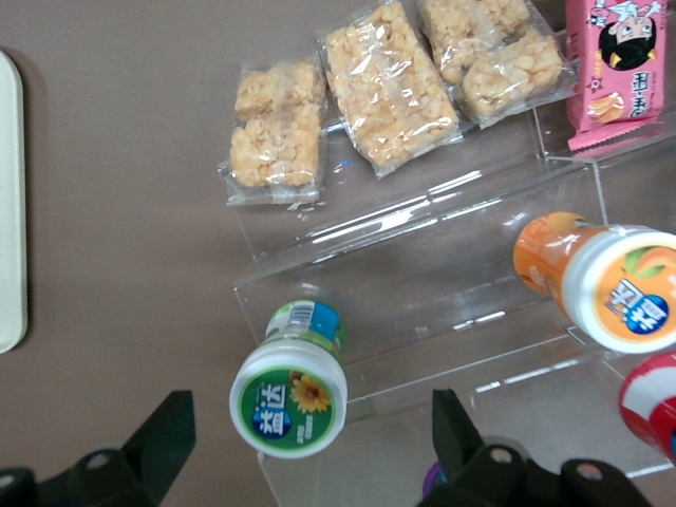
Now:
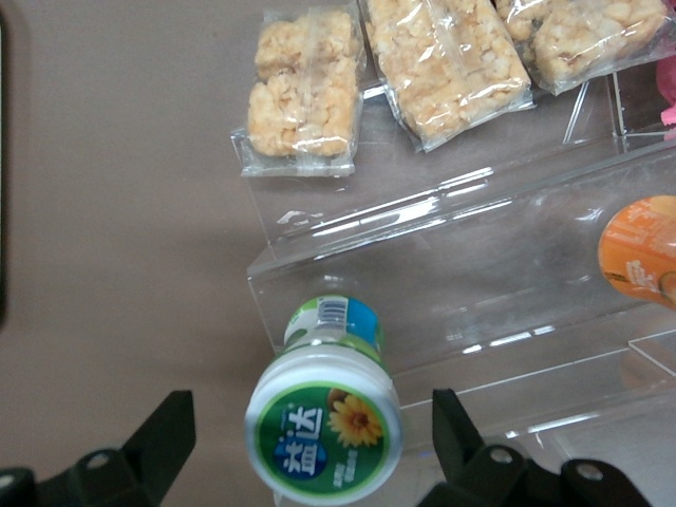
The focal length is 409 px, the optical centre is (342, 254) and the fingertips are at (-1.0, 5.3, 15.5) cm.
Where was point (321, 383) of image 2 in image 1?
[283, 366]
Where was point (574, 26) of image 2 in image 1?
[491, 74]
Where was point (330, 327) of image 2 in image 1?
[296, 326]
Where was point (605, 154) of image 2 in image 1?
[533, 173]
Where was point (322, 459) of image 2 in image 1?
[288, 423]
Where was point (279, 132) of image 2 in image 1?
[256, 168]
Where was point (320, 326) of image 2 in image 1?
[289, 326]
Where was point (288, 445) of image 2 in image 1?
[262, 413]
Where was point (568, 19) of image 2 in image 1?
[487, 68]
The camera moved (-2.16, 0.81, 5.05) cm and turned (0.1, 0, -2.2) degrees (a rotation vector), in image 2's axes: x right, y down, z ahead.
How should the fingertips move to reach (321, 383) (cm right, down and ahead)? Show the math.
In image 1: (283, 366)
Lens distortion: small
Without the rotation = (283, 366) rotated by (-0.1, 0, 2.2) degrees = (279, 364)
Disparity in x = 279 − 321 = -42 px
Pixels from centre = 279 − 342 = -63 px
Depth = (focal length × move right − pixels from centre × move ahead) / disparity = (409 × (-2.16) − (-63) × 5.05) / (-42) = (-883.44 − (-318.15)) / (-42) = -565.29 / (-42) = 13.5 cm
Right of the camera = (x − centre x) × depth / focal length = (321 − 342) × 13.5 / 409 = -0.7 cm
Down from the camera = (y − centre y) × depth / focal length = (383 − 254) × 13.5 / 409 = 4.3 cm
From the fingertips = (right, down, depth) − fingertips = (-0.7, 4.3, 13.5) − (-1.0, 5.3, 15.5) = (0.3, -1.0, -2.0) cm
If I closed now, would that point be between the fingertips? maybe
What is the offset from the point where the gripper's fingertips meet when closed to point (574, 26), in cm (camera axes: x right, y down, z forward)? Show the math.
In image 1: (491, 74)
Lens distortion: small
Without the rotation = (491, 74) rotated by (-0.1, 0, 2.2) degrees = (498, 81)
Disparity in x = 498 − 574 = -76 px
Pixels from centre = 498 − 342 = 156 px
Depth = (focal length × move right − pixels from centre × move ahead) / disparity = (409 × (-2.16) − 156 × 5.05) / (-76) = (-883.44 − 787.8) / (-76) = -1671.24 / (-76) = 22.0 cm
Right of the camera ≈ 12.6 cm
Down from the camera ≈ -12.4 cm
From the fingertips = (right, down, depth) − fingertips = (12.6, -12.4, 22.0) − (-1.0, 5.3, 15.5) = (13.6, -17.7, 6.5) cm
If I closed now, would that point be between the fingertips? no
